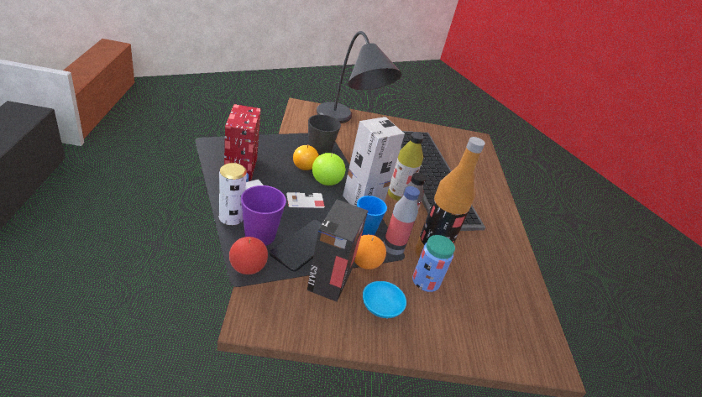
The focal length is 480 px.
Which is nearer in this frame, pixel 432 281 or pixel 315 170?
pixel 432 281

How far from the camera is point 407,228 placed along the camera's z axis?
3.327 ft

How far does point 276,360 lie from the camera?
1716mm

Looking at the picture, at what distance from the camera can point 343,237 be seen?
82.9cm

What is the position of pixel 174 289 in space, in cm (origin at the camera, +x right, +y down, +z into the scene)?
(-68.9, 35.4, 187.2)

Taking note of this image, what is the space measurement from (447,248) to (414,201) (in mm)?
118

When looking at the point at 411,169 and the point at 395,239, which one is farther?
the point at 411,169

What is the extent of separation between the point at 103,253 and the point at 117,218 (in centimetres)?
21.4

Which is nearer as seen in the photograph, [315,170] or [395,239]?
[395,239]

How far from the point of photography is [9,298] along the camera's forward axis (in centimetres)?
171.0

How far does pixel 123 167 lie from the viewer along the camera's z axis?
7.798 feet

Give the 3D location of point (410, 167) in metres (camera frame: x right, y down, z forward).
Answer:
(0.143, -0.075, 1.154)

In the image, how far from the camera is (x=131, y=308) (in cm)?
177.0

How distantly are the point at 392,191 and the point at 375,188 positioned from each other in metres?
0.108

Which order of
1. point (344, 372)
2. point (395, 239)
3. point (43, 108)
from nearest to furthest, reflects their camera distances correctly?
point (395, 239) < point (344, 372) < point (43, 108)

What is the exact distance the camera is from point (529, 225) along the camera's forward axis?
8.625 ft

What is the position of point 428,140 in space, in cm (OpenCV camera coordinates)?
(23.6, -17.6, 145.3)

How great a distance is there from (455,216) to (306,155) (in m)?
0.421

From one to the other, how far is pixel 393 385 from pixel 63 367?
3.631ft

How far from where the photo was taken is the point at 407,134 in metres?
1.459

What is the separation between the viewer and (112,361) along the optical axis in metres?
1.601

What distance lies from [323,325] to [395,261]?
0.242 metres

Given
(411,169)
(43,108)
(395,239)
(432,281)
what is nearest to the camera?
(432,281)
